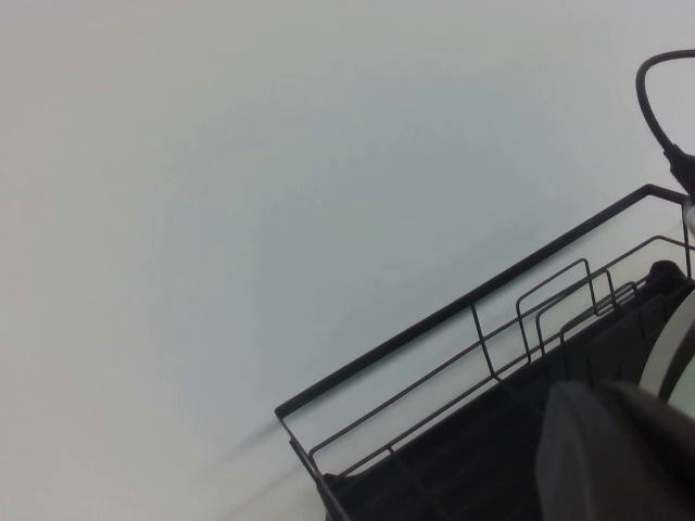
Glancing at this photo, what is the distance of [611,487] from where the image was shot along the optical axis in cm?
7.8

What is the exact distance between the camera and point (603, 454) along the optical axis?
0.086 m

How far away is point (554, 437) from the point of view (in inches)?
4.22

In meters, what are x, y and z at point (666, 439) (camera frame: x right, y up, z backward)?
(0.044, -0.022, -0.091)

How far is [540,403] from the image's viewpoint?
54.0 centimetres

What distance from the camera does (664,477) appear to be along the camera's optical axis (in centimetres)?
8.1

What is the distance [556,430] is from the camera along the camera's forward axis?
0.106 meters

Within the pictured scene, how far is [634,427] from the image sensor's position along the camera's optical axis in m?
0.095

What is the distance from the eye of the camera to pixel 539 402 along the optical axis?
54.1 centimetres

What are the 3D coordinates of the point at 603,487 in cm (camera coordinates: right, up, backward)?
(3.0, -2.5, -7.8)

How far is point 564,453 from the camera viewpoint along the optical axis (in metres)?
0.100

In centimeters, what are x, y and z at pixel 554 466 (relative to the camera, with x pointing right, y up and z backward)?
(3.4, -3.0, -10.6)
